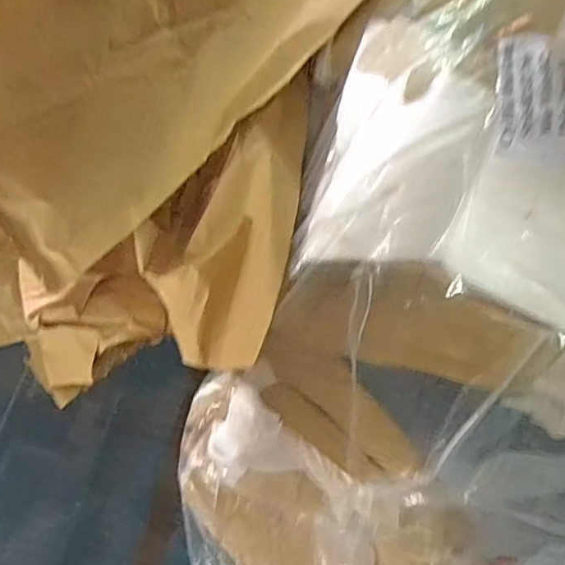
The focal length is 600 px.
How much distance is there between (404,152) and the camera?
1.640ft

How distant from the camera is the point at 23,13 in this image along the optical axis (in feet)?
2.057

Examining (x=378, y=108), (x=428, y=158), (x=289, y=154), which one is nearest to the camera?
(x=428, y=158)

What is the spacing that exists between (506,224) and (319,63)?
30.7cm

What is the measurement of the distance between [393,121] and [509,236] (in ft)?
0.454

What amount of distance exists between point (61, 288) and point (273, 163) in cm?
24.8

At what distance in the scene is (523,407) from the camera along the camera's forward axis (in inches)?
24.90

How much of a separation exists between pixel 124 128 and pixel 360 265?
1.004ft

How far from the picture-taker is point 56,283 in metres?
0.595

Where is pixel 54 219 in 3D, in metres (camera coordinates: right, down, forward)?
(-0.228, -0.062, 0.595)

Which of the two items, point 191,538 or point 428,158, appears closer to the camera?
point 428,158

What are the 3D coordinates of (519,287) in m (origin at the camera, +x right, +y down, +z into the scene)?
(0.194, 0.005, 0.495)

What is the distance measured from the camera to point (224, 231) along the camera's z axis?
610 millimetres

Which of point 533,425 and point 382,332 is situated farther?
point 533,425

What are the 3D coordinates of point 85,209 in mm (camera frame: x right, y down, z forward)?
(-199, -73, 602)

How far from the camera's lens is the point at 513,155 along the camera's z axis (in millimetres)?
475

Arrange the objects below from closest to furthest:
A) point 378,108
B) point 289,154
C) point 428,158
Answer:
1. point 428,158
2. point 378,108
3. point 289,154

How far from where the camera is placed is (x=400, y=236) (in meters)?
0.508

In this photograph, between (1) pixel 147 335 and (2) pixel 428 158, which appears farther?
(1) pixel 147 335

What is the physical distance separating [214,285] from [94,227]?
136 millimetres

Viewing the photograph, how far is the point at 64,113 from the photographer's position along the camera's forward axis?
0.645m

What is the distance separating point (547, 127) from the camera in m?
0.482

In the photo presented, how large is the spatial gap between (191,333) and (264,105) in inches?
9.76
